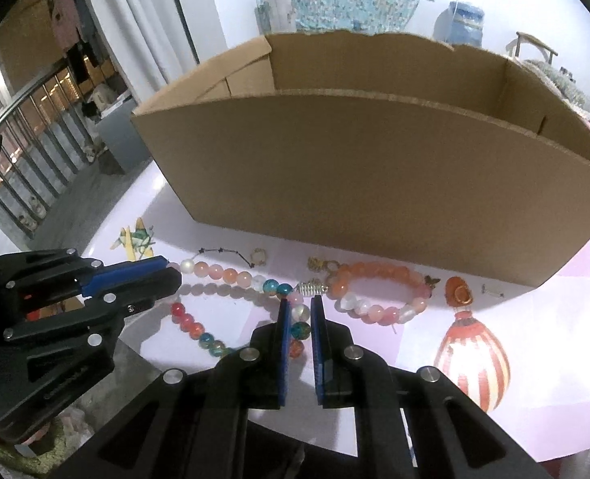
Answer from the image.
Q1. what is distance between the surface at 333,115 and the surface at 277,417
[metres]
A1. Roughly 0.161 m.

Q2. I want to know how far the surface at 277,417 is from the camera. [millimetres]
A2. Somewhere near 120 mm.

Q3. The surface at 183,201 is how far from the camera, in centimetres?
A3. Somewhere near 19.6 cm.

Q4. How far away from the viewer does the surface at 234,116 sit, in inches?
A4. Maybe 4.1 in.

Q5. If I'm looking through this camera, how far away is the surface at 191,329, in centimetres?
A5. Around 16.0 cm.

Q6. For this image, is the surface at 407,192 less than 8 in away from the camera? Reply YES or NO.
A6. YES

